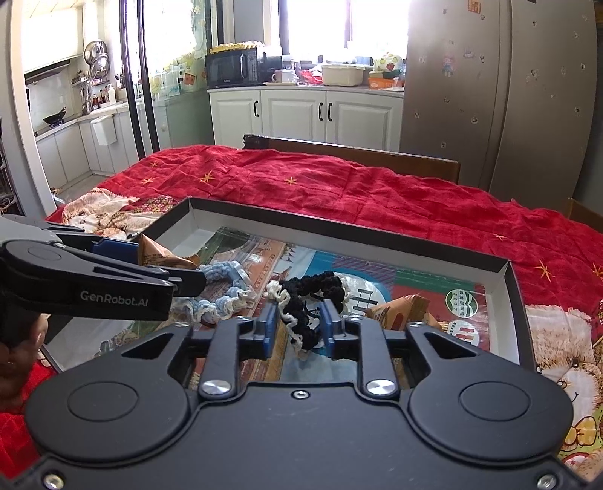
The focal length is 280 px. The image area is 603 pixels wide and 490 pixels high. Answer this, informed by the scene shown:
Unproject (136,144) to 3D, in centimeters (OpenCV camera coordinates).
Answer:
(-105.1, -59.6, 152.6)

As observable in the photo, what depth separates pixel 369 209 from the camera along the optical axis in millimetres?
320

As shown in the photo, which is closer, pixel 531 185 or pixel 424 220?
pixel 424 220

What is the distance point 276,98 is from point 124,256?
1682mm

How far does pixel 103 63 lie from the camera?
240.3cm

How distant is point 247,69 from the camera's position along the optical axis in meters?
1.585

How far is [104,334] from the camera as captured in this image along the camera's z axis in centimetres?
17.6

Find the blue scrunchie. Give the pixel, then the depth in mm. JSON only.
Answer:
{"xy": [222, 279], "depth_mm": 223}

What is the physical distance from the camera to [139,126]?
57.82 inches

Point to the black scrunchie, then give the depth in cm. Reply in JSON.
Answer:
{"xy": [313, 292], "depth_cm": 18.2}

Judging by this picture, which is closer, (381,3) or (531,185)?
(531,185)

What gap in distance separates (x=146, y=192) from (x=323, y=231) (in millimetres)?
299

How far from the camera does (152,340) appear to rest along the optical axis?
0.073 meters

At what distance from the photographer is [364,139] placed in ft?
5.029

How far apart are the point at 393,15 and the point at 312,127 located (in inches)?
40.51

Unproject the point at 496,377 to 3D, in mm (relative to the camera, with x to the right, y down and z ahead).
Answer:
(48, 35, 50)

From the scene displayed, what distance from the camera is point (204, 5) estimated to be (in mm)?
1537

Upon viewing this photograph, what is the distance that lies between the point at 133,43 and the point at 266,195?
168.7 centimetres

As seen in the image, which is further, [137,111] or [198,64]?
[198,64]
